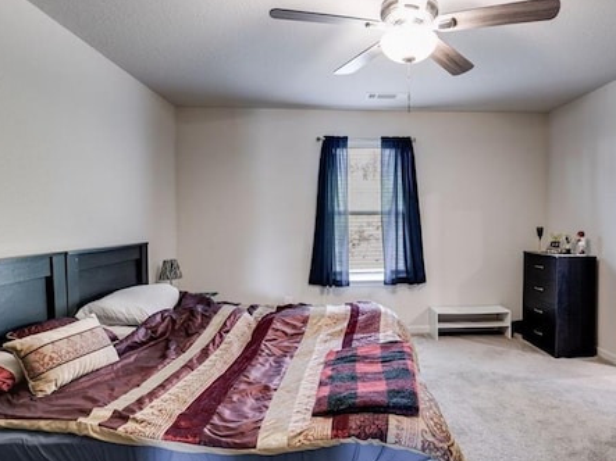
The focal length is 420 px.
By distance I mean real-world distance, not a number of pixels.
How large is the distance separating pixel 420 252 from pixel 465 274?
637mm

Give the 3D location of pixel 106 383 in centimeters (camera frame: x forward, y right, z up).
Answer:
(209, -92, -71)

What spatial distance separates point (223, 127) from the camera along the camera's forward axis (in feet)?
15.9

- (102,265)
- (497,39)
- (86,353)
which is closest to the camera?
(86,353)

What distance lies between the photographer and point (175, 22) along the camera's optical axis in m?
2.73

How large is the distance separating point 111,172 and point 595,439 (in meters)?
3.84

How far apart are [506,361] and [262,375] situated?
2.62 m

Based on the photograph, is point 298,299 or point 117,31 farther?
point 298,299

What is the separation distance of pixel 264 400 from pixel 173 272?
8.62 feet

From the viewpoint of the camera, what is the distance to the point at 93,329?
2.41 m

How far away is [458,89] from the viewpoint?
3.89m

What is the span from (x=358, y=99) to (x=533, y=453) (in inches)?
135

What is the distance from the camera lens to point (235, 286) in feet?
16.0

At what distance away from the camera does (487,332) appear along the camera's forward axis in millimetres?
4672

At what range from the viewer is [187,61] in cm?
341

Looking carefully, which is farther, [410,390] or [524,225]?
[524,225]

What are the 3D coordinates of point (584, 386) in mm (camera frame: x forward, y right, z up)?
(3090, 2190, -1241)

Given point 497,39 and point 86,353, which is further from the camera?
point 497,39

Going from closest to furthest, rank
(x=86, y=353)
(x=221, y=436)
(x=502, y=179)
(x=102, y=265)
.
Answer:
1. (x=221, y=436)
2. (x=86, y=353)
3. (x=102, y=265)
4. (x=502, y=179)

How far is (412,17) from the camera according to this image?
1.90 metres

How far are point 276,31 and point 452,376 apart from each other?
298 centimetres

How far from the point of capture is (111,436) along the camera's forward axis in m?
1.67

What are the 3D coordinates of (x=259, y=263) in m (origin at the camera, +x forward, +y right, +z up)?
(4.87, -0.53, -0.37)
